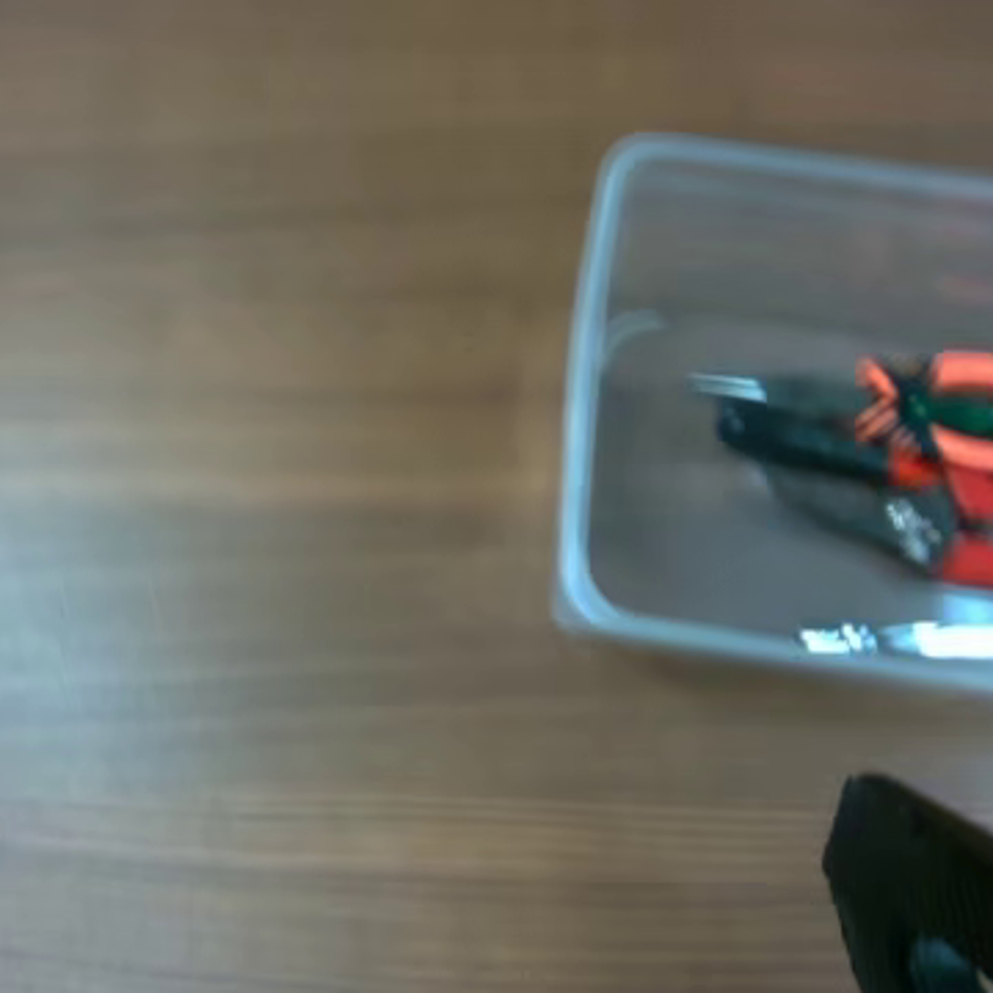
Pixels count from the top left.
Operator: fingers to the pliers at (925, 508) how far
A. 36.4 centimeters
B. 75.5 centimeters
Robot: A
Operator: Would the container at (779, 260) remain out ahead of the end effector after it moves 30 centimeters forward?
A. No
B. Yes
Robot: B
Operator: How far left or right should I steer the arm to line up with the container at (779, 260)?
A. 17.2 centimeters to the left
B. 17.2 centimeters to the right
Robot: B
